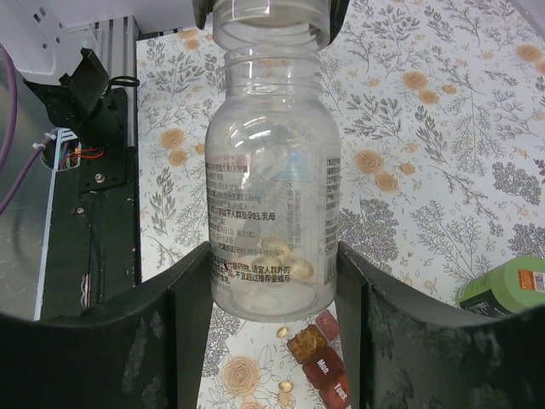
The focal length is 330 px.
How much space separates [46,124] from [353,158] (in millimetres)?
512

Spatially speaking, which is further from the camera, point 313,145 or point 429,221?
point 429,221

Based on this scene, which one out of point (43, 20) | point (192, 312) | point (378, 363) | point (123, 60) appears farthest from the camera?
point (123, 60)

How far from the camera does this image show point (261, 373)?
1.214 ft

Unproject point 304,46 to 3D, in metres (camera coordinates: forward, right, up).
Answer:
(0.108, 0.009, 0.052)

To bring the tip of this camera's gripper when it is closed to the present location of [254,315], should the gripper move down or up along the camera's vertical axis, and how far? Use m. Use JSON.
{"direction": "down", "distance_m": 0.017}

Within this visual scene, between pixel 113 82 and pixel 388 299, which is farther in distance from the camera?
pixel 113 82

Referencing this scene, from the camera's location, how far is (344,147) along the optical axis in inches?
19.52

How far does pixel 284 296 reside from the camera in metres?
0.112

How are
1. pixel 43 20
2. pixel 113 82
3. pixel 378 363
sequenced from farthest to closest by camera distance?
pixel 113 82, pixel 43 20, pixel 378 363

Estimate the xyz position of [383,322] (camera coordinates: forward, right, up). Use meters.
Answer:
(0.077, 0.025, -0.026)

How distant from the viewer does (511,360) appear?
4.0 centimetres

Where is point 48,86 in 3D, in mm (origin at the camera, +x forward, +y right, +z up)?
(393, -270, 145)

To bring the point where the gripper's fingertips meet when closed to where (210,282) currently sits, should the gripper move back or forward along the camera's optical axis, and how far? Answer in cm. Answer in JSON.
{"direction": "back", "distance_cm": 1.9}

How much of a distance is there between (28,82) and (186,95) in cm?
23.0

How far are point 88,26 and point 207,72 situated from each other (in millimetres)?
302

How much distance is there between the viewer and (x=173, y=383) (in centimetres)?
8.7

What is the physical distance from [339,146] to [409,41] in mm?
581

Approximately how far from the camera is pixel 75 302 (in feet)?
1.368

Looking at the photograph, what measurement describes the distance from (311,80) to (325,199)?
0.134 ft

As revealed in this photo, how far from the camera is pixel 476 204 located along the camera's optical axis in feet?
1.446

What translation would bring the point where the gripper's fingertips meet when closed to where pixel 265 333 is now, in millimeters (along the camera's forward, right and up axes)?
(239, -11, -127)

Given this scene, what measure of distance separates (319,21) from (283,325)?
0.346 m

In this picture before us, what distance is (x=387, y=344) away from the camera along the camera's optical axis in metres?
0.074

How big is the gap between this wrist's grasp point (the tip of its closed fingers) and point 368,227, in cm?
31.4

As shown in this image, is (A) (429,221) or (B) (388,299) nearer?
(B) (388,299)

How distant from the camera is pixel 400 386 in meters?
0.068
